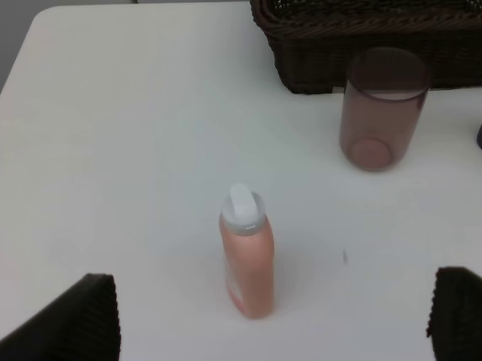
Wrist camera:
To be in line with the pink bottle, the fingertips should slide 1.3 centimeters left.
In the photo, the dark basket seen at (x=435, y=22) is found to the right of the gripper.
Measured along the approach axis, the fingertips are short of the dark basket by 36.4 centimeters.
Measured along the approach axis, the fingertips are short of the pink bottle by 16.9 centimeters.
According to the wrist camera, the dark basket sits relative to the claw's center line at 1.1 centimeters up.
